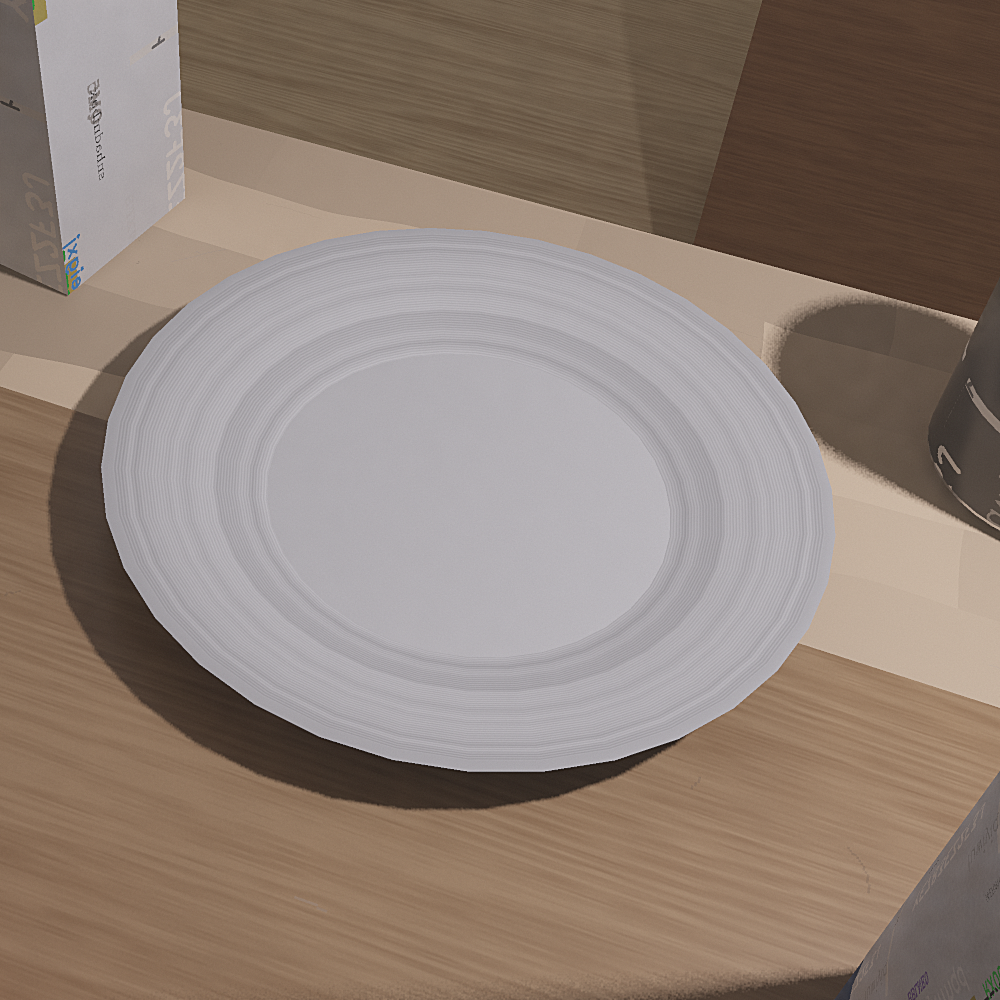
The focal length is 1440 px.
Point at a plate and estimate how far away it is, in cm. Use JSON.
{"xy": [468, 500], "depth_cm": 41.9}
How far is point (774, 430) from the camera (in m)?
0.44
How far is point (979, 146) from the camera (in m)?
1.44
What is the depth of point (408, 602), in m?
0.39
